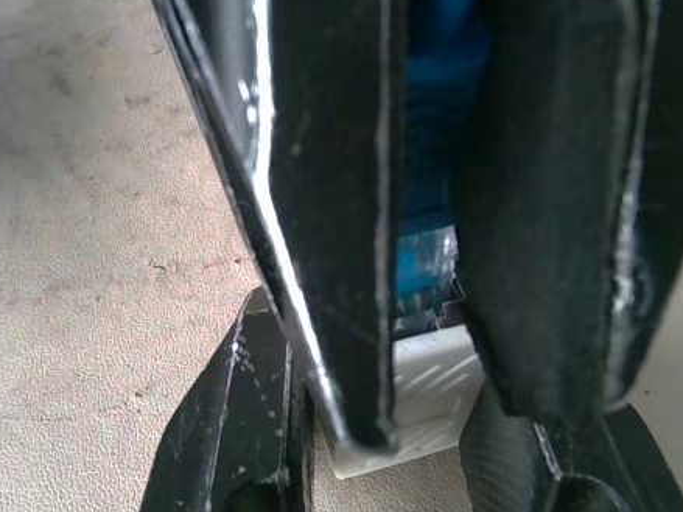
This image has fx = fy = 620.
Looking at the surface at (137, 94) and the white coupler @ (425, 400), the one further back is the surface at (137, 94).
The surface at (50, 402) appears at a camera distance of 3.6 inches.
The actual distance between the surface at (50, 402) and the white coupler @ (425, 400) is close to 2.2 inches.
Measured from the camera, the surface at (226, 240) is 4.1 inches away.
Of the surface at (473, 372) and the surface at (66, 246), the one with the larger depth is the surface at (66, 246).
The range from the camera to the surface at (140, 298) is 3.9 inches.
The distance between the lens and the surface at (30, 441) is 3.5 inches.
